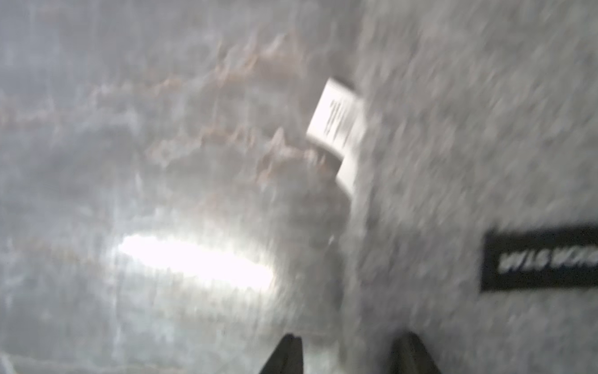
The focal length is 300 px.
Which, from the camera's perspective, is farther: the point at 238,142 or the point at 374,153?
the point at 238,142

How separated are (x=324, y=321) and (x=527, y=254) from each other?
0.252ft

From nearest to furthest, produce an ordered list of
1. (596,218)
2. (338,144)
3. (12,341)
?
(596,218)
(338,144)
(12,341)

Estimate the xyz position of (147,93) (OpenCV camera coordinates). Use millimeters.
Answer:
(-54, -32, 119)

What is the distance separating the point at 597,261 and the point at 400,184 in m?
0.059

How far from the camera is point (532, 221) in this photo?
0.255 ft

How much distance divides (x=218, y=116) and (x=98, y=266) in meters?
0.072

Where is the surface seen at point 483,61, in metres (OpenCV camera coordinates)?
(0.053, -0.033, 0.079)

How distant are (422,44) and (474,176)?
0.039 meters

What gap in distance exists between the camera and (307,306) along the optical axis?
12.1 centimetres

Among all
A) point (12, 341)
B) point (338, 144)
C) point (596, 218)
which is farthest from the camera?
point (12, 341)

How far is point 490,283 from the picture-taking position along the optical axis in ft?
0.270

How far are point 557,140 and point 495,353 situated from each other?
0.201ft

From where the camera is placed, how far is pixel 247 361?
12.7 cm

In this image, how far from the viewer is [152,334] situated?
130 mm

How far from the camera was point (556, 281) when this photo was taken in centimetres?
7.7

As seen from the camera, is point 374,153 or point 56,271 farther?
point 56,271

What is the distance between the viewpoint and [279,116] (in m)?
0.114

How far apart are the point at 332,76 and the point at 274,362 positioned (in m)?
0.088

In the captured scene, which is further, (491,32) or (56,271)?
(56,271)

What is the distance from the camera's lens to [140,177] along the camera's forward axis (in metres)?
0.123

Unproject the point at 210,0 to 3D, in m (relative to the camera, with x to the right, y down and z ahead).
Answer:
(-0.030, -0.062, 0.112)

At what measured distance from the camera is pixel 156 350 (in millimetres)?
130
